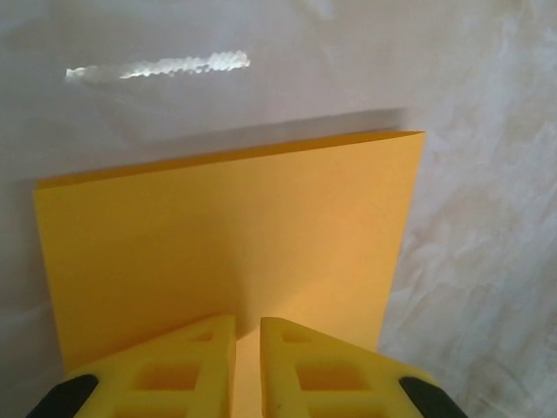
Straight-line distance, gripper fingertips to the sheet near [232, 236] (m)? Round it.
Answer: 0.03 m
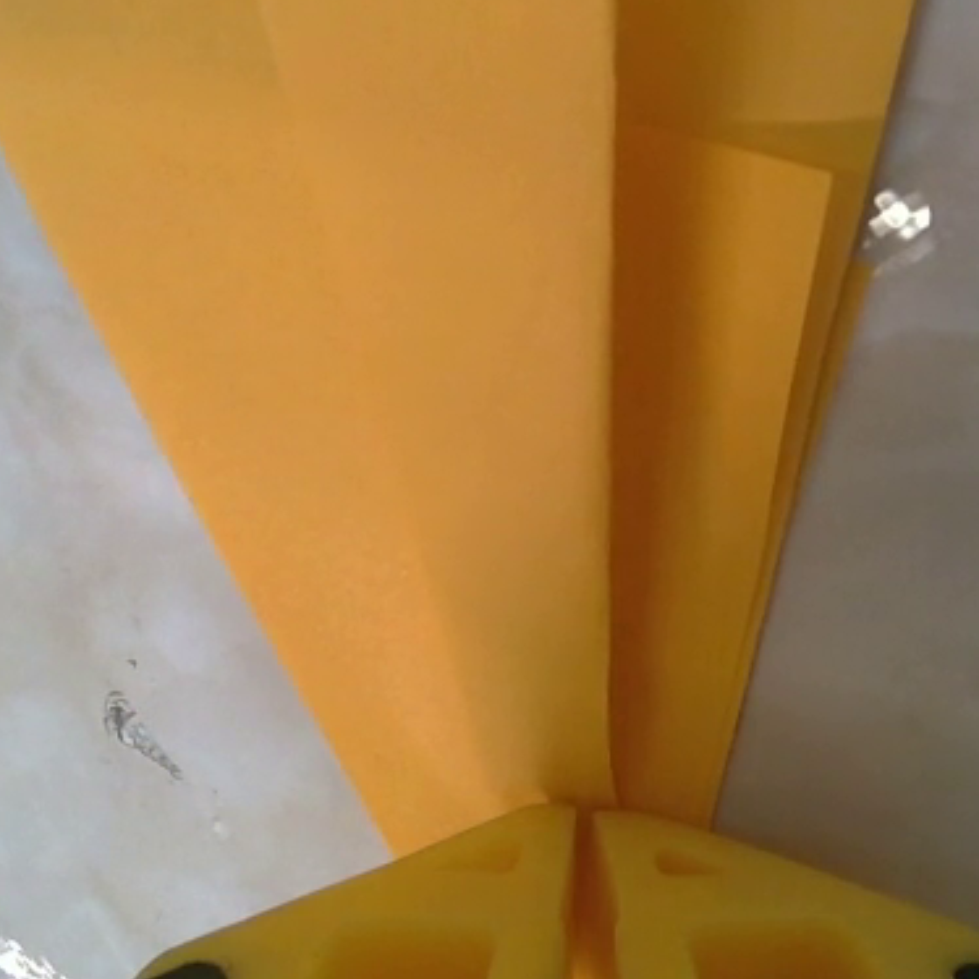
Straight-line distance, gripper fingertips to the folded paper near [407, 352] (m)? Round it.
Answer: 0.05 m
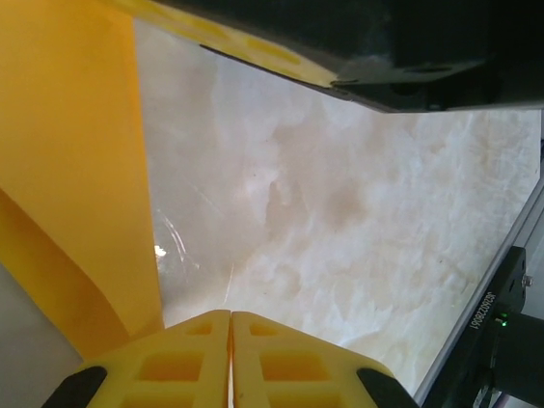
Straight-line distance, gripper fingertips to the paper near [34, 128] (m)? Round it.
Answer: 0.06 m
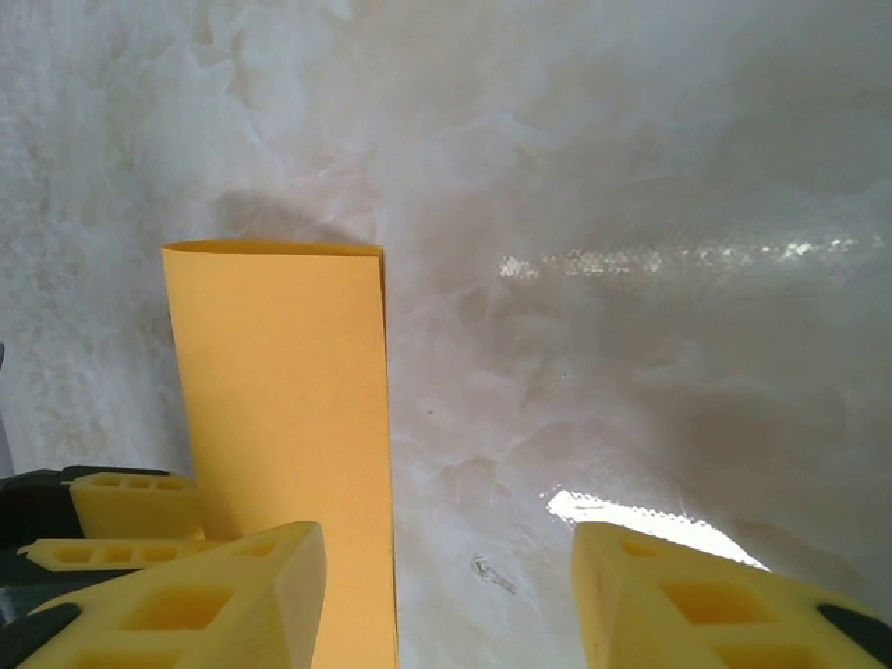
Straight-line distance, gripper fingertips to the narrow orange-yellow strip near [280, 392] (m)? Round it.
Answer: 0.09 m
